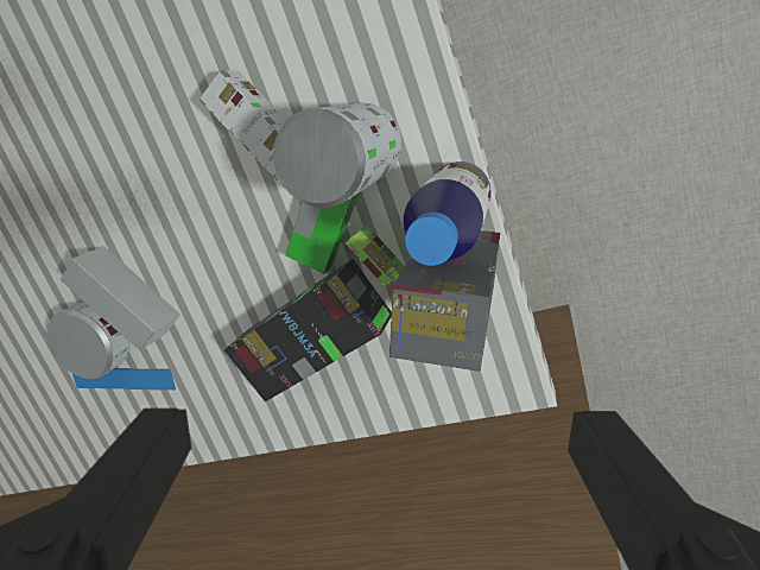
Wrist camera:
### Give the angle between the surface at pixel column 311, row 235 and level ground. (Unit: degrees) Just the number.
0

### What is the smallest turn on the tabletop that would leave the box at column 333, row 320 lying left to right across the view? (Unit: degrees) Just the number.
37

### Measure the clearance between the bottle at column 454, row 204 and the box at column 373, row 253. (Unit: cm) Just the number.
5.6

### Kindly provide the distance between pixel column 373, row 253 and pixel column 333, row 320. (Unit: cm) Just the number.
7.0

